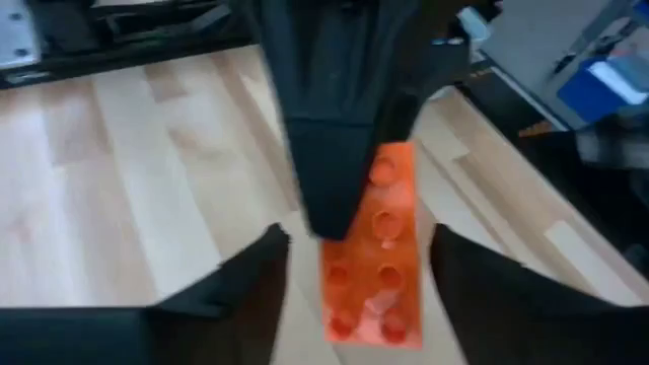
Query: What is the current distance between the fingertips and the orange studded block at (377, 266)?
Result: Something like 0.016 m.
